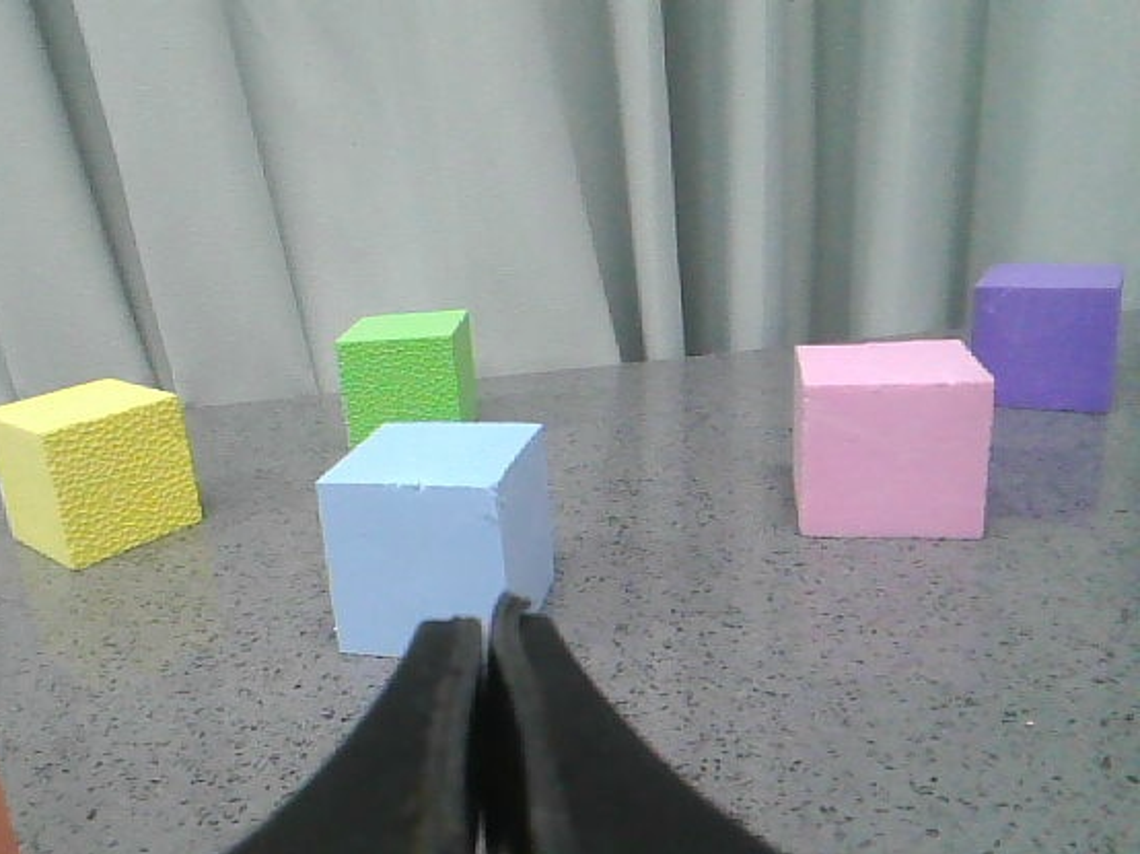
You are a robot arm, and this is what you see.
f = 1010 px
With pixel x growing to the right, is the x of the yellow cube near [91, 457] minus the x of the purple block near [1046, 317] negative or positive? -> Negative.
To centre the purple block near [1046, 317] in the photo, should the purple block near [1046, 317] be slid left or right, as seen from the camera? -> Left.
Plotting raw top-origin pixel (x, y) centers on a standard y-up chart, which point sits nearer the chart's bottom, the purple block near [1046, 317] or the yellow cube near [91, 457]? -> The purple block.
